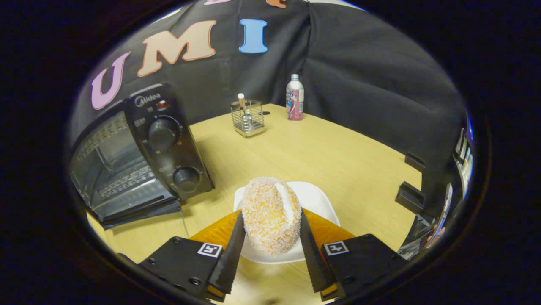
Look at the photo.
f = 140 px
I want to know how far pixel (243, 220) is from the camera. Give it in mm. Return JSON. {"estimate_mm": 118}
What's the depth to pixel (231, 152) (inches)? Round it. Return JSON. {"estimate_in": 14}
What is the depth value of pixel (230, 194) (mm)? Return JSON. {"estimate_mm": 217}
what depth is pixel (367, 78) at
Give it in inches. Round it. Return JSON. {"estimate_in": 19}
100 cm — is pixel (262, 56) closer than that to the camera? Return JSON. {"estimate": true}
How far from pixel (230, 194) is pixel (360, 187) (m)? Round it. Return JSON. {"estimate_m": 0.23}
